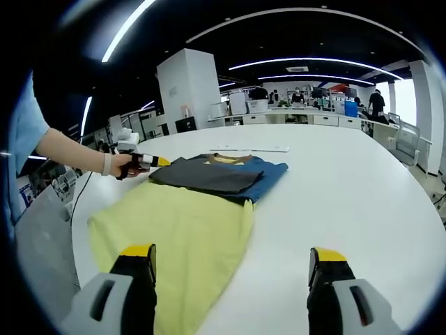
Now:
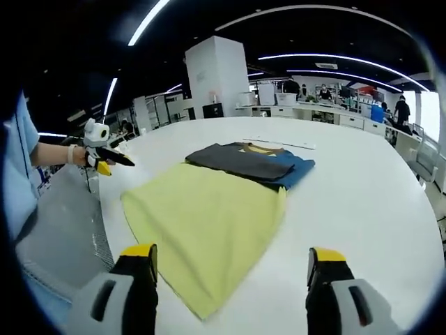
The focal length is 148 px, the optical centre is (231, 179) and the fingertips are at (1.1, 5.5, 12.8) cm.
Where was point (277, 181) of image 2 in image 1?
[243, 193]
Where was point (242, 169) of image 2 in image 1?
[204, 184]
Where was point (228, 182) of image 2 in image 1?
[190, 199]
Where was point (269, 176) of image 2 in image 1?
[233, 189]
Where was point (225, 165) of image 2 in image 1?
[187, 181]
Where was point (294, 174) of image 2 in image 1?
[263, 181]
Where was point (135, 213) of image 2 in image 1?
[99, 239]
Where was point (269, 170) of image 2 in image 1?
[234, 181]
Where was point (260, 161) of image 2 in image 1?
[225, 172]
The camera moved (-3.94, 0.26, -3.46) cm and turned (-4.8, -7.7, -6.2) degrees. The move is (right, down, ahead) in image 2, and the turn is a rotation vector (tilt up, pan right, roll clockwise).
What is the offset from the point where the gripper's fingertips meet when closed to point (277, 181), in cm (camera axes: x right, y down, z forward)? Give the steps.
In image 1: (243, 193)
Lens distortion: too large to triangulate
Depth by eye ≈ 27.8 cm
Right of the camera ≈ 9.1 cm
Down from the camera ≈ 0.4 cm
Offset = (right, down, depth) − fingertips = (9.1, 0.4, 27.8) − (1.1, 5.5, 12.8) = (8.0, -5.1, 15.0) cm
If I closed now, would that point be between the fingertips? no
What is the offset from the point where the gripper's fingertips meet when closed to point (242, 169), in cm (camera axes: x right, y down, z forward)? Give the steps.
In image 1: (204, 184)
Lens distortion: small
Without the rotation = (204, 184) rotated by (4.8, 7.7, 6.2) degrees = (224, 170)
Shift in x = 224 − 242 = -18 px
Pixels from centre = 224 − 231 = -7 px
Depth = (focal length × move right − pixels from centre × move ahead) ÷ shift = (148 × (-3.94) − (-7) × (-3.46)) ÷ (-18) = (-583.12 − 24.22) ÷ (-18) = -607.34 ÷ (-18) = 33.7 cm
Right of the camera ≈ 2.5 cm
Down from the camera ≈ -2.1 cm
Offset = (right, down, depth) − fingertips = (2.5, -2.1, 33.7) − (1.1, 5.5, 12.8) = (1.4, -7.6, 20.9) cm
If I closed now, would that point be between the fingertips? no
